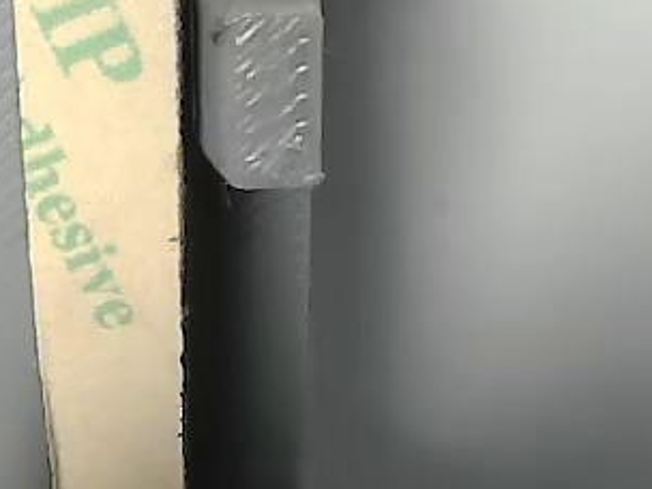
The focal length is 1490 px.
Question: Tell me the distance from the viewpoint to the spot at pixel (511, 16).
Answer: 17 centimetres.

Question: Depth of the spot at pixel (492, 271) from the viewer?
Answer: 18 centimetres.

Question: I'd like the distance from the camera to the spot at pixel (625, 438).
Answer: 19 centimetres.

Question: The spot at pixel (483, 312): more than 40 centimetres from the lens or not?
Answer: No.

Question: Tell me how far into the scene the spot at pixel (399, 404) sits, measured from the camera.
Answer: 19 centimetres.

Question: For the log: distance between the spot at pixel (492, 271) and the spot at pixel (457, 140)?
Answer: 2 centimetres.

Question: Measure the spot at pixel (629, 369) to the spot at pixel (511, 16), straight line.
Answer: 5 centimetres.

